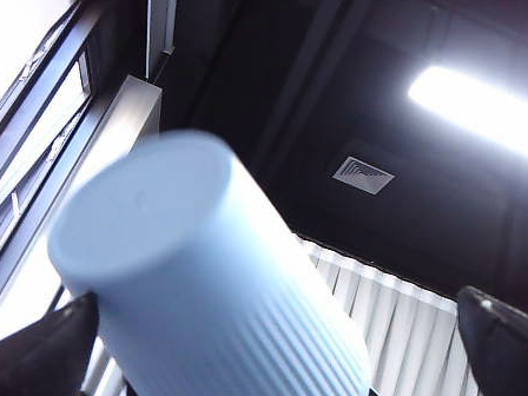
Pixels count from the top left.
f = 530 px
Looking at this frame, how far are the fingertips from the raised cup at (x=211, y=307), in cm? 1.7
